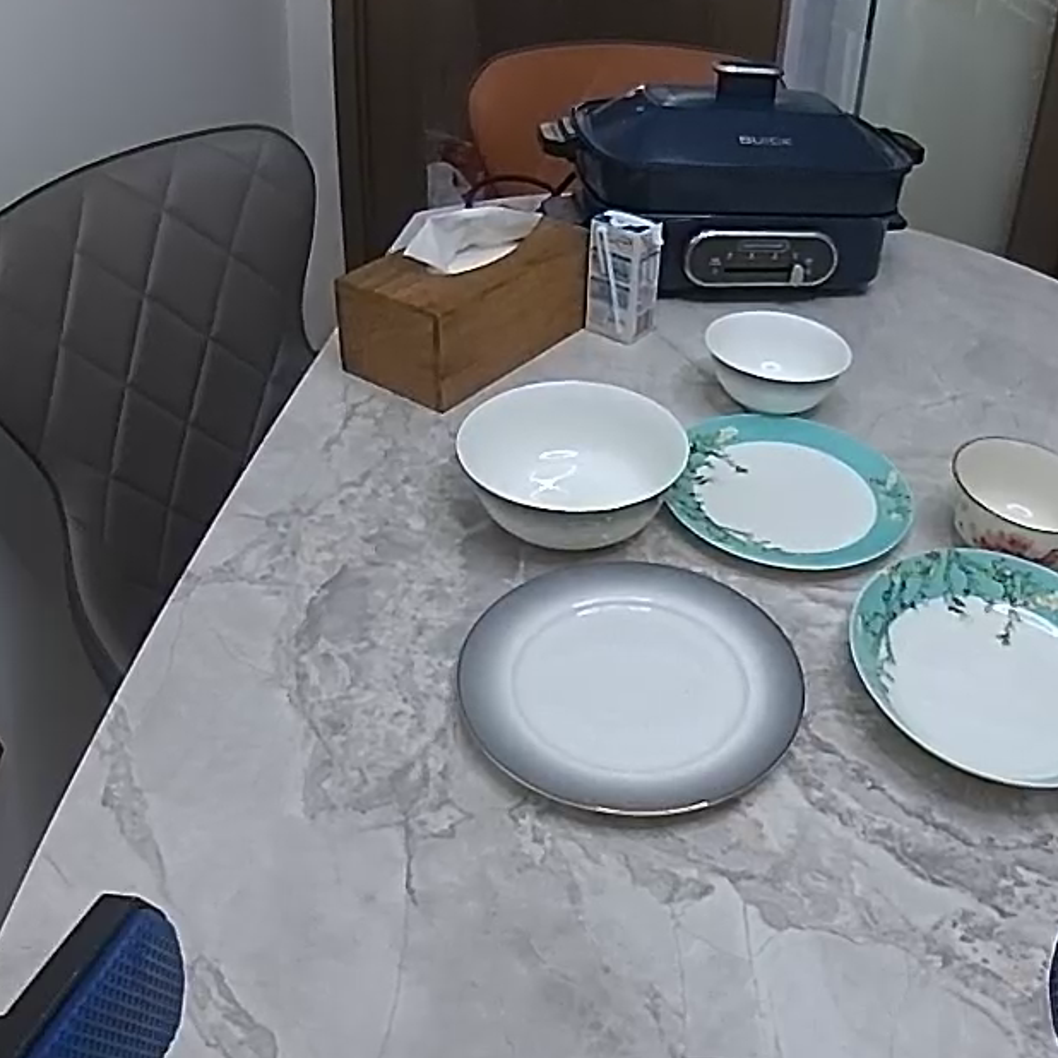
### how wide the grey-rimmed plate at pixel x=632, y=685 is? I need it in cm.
~19.9 centimeters

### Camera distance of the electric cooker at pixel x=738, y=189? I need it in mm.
~888 millimeters

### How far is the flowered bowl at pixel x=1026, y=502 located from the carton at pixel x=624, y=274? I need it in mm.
~378 millimeters

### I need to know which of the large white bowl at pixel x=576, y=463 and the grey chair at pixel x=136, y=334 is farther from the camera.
The grey chair

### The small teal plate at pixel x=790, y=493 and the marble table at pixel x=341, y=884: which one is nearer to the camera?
The marble table

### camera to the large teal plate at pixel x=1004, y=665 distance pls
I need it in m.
~0.618 meters

